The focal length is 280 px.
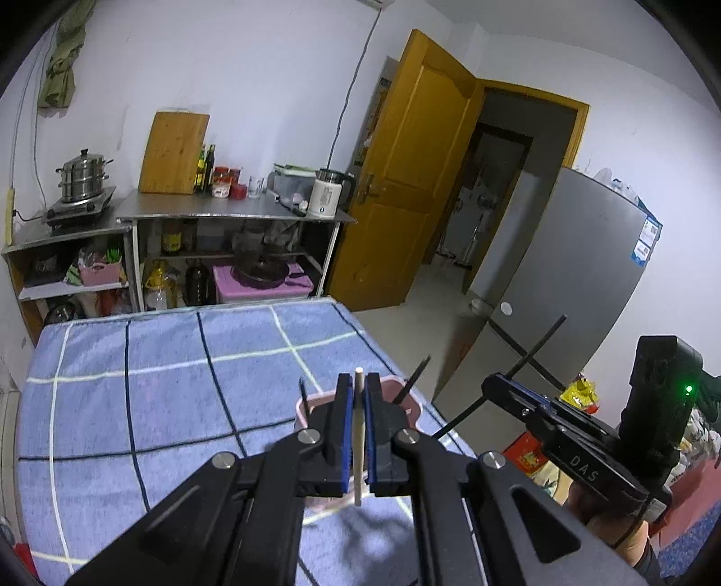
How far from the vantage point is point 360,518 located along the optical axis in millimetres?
296

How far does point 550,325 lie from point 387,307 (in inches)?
56.13

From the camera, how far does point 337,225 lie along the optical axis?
1393 millimetres

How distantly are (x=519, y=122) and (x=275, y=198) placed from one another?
2.736 m

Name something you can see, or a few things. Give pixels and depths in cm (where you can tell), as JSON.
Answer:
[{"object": "pink bin", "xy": [408, 408]}, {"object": "blue checked tablecloth", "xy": [158, 383], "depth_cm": 35.8}, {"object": "pale wooden chopstick", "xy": [358, 433]}]

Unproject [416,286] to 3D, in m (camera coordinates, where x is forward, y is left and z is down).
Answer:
(2.810, -0.618, -0.242)

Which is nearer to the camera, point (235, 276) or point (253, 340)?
point (253, 340)

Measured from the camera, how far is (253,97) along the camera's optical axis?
109.0cm

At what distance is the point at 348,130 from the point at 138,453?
1.855 meters

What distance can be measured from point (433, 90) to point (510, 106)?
1857mm

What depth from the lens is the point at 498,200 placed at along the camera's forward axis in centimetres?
326.5

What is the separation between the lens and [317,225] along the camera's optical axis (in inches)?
65.75

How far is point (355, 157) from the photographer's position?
166.8 cm

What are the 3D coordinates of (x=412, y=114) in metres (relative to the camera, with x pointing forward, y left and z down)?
(1.272, -0.316, -1.110)

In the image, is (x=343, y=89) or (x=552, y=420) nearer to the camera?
(x=552, y=420)

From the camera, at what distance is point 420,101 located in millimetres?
1238

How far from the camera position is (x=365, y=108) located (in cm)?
146.0

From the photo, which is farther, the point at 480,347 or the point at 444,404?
the point at 444,404
